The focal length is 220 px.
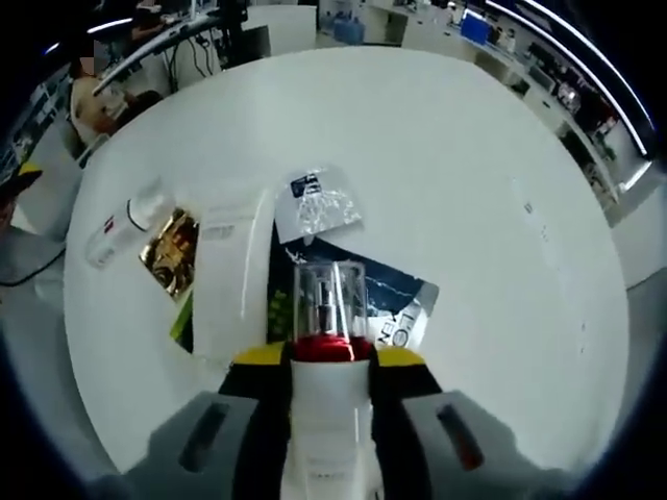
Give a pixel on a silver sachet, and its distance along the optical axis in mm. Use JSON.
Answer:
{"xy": [318, 202], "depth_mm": 160}

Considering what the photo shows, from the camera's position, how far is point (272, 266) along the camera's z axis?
0.460 feet

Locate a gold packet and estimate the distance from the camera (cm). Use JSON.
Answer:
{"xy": [171, 250], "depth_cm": 14.1}

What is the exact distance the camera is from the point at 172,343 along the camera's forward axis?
11.8cm

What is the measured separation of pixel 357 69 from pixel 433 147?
215 mm

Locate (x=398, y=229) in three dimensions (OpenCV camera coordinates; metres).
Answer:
(0.050, -0.014, 0.160)

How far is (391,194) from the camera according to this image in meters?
0.171

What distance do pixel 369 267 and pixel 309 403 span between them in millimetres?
92

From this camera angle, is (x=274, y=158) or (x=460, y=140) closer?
(x=274, y=158)

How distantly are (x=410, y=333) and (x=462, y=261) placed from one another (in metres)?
0.074

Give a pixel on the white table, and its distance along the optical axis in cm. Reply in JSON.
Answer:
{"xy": [468, 155], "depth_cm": 20.2}

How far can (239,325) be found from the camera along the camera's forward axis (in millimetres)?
100

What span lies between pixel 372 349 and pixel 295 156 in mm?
165

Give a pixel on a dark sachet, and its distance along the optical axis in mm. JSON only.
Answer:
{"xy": [401, 302], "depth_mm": 134}

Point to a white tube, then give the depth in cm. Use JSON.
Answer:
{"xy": [224, 276], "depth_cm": 11.1}

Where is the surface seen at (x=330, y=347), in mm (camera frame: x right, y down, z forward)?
(0, 45, 92)

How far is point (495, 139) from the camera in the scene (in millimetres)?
228

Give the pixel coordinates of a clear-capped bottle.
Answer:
(328, 313)

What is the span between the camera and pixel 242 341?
9.7 cm

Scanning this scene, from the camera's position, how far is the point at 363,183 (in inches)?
6.84

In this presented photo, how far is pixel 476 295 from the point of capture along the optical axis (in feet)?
0.467

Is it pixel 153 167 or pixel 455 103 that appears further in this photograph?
pixel 455 103

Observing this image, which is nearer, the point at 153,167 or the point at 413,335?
the point at 413,335
